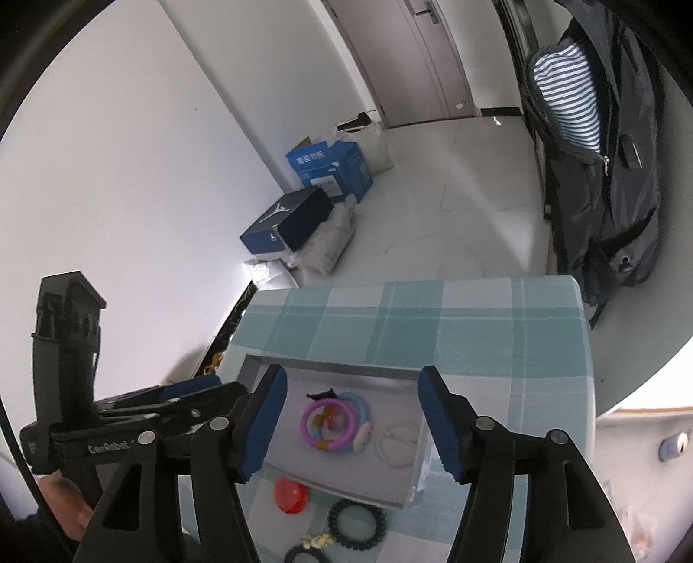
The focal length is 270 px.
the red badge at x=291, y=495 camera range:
19.7 cm
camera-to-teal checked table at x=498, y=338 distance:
22.0 cm
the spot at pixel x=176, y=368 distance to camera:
85.3 cm
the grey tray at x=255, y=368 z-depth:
25.8 cm
